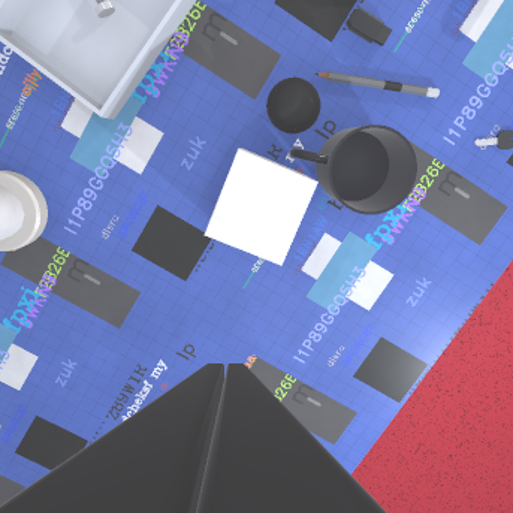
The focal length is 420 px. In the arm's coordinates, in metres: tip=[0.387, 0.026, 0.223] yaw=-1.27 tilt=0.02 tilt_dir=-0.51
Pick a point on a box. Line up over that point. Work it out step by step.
Box: pixel (260, 207)
Going straight down, the gripper lands at: (246, 217)
Offset right in the picture: about 0.014 m
Offset up in the picture: about 0.010 m
Picture right, in the arm's axes = (cos(yaw), sin(yaw)) = (cos(-1.27), sin(-1.27)) = (0.296, -0.955)
Picture up, in the arm's axes = (-sin(yaw), cos(yaw)) = (0.955, 0.296)
Move = offset right * picture right + offset up * picture up = 0.014 * (0.296, -0.955) + 0.010 * (0.955, 0.296) = (0.014, -0.010) m
New position = tip + move = (0.387, 0.026) + (0.014, -0.010) = (0.401, 0.016) m
Distance to move = sqrt(0.014^2 + (-0.010)^2) = 0.017 m
Already lined up (within 0.02 m)? 0.017 < 0.02, so yes
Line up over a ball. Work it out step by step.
Ball: pixel (293, 105)
Going straight down, the gripper lands at: (246, 217)
Offset right in the picture: about 0.047 m
Offset up in the picture: about 0.107 m
Picture right, in the arm's axes = (cos(yaw), sin(yaw)) = (cos(-1.27), sin(-1.27)) = (0.296, -0.955)
Picture up, in the arm's axes = (-sin(yaw), cos(yaw)) = (0.955, 0.296)
Move = offset right * picture right + offset up * picture up = 0.047 * (0.296, -0.955) + 0.107 * (0.955, 0.296) = (0.116, -0.013) m
New position = tip + move = (0.387, 0.026) + (0.116, -0.013) = (0.503, 0.013) m
Distance to move = sqrt(0.116^2 + (-0.013)^2) = 0.117 m
Already lined up (within 0.02 m)? 0.117 >= 0.02, so no
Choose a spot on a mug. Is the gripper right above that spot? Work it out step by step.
Mug: pixel (365, 168)
Going straight down, the gripper lands at: (246, 217)
Offset right in the picture: about 0.135 m
Offset up in the picture: about 0.043 m
Picture right, in the arm's axes = (cos(yaw), sin(yaw)) = (cos(-1.27), sin(-1.27)) = (0.296, -0.955)
Picture up, in the arm's axes = (-sin(yaw), cos(yaw)) = (0.955, 0.296)
Move = offset right * picture right + offset up * picture up = 0.135 * (0.296, -0.955) + 0.043 * (0.955, 0.296) = (0.081, -0.116) m
New position = tip + move = (0.387, 0.026) + (0.081, -0.116) = (0.468, -0.090) m
Distance to move = sqrt(0.081^2 + (-0.116)^2) = 0.141 m
Lined up (within 0.02 m)? 0.141 >= 0.02, so no
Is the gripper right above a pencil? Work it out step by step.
Pencil: pixel (380, 84)
Going straight down, the gripper lands at: (246, 217)
Offset right in the picture: about 0.145 m
Offset up in the picture: about 0.134 m
Picture right, in the arm's axes = (cos(yaw), sin(yaw)) = (cos(-1.27), sin(-1.27)) = (0.296, -0.955)
Picture up, in the arm's axes = (-sin(yaw), cos(yaw)) = (0.955, 0.296)
Move = offset right * picture right + offset up * picture up = 0.145 * (0.296, -0.955) + 0.134 * (0.955, 0.296) = (0.171, -0.099) m
New position = tip + move = (0.387, 0.026) + (0.171, -0.099) = (0.558, -0.073) m
Distance to move = sqrt(0.171^2 + (-0.099)^2) = 0.198 m
Lined up (within 0.02 m)? 0.198 >= 0.02, so no
